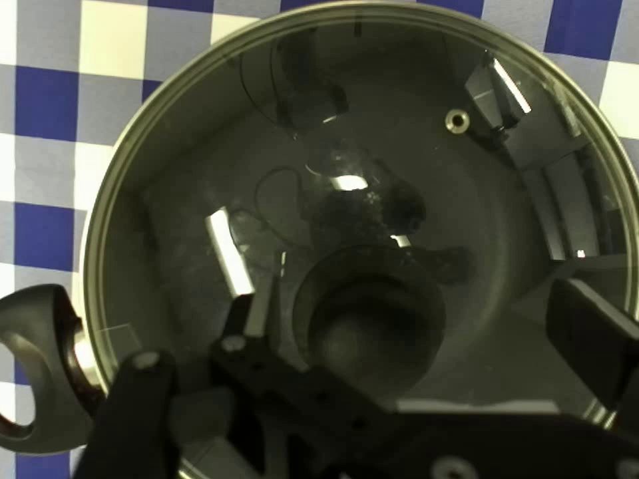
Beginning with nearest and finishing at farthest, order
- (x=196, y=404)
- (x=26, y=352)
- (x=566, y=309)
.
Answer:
(x=196, y=404) < (x=566, y=309) < (x=26, y=352)

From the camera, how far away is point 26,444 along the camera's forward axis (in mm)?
232

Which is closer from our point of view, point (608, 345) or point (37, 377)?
point (608, 345)

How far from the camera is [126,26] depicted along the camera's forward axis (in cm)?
30.1

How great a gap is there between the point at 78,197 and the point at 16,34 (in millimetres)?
106

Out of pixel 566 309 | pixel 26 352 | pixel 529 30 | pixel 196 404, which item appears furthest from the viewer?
pixel 529 30

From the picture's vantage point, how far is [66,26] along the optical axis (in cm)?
30.2

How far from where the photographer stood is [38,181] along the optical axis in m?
0.318

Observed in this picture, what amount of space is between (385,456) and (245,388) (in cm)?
3.6

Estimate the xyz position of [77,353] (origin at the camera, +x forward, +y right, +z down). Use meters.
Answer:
(0.234, -0.116, 0.055)

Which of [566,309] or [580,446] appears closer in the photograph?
[580,446]

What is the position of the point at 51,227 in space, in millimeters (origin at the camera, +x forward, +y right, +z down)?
(323, -177, -8)

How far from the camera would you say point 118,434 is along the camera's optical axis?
0.286 ft

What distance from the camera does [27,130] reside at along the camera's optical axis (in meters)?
0.313

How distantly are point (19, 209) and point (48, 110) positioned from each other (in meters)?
0.068

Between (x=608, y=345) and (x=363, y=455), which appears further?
(x=608, y=345)

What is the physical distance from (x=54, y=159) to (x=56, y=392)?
6.21 inches

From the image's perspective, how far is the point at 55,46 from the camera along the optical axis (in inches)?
11.98

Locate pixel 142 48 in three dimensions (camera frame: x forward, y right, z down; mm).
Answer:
(303, -110, -118)

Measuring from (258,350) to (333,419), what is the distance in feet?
0.105

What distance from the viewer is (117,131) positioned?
311mm

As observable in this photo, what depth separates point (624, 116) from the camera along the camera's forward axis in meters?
0.301
